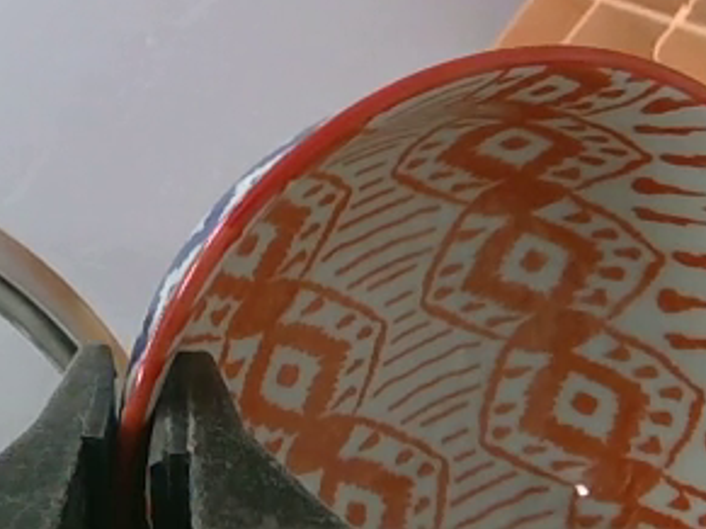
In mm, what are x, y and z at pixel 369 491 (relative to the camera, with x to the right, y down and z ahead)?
(3, 40, 174)

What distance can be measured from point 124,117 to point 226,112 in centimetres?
6.3

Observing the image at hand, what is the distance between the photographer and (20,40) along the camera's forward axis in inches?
21.53

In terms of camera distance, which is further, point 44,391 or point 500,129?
point 44,391

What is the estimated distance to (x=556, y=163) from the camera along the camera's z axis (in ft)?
0.530

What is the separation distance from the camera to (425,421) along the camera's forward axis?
177mm

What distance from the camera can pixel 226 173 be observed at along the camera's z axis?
0.596 m

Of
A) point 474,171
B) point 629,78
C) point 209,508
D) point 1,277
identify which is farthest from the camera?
point 1,277

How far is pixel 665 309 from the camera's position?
7.05 inches

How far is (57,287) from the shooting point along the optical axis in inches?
8.50

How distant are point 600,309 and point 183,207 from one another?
44.9 cm

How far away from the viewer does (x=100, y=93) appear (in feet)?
1.856

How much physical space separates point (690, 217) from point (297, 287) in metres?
0.066

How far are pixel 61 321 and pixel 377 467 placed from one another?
8.3 cm

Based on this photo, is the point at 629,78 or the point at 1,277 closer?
the point at 629,78

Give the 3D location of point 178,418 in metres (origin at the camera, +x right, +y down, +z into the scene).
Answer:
(-0.020, 0.018, 0.109)

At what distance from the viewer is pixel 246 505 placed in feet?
0.278

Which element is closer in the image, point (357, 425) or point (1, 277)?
point (357, 425)

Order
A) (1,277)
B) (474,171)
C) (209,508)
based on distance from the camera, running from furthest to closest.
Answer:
1. (1,277)
2. (474,171)
3. (209,508)

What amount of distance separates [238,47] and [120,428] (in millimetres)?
483

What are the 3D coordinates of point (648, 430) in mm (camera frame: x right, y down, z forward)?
(53, 30, 186)

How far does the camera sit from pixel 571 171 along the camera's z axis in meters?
0.163

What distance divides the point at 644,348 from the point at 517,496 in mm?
35
